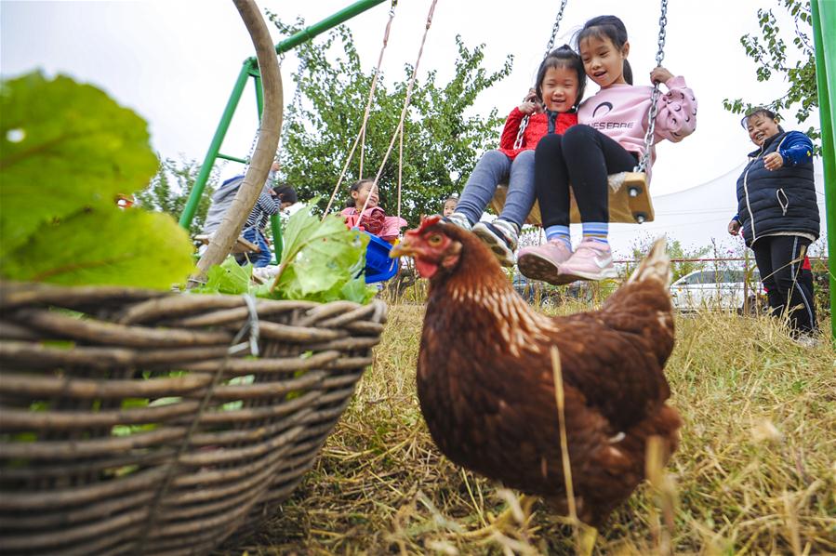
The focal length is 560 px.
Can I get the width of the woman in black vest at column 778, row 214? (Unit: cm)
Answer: 50.3 cm
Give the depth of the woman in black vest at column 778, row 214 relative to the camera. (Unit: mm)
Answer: 3248 mm
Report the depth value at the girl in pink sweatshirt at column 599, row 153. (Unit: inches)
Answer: 77.1 in
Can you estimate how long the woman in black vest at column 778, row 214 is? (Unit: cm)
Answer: 132.5 cm
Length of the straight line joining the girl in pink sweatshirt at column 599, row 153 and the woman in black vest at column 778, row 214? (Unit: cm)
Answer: 194.9 cm
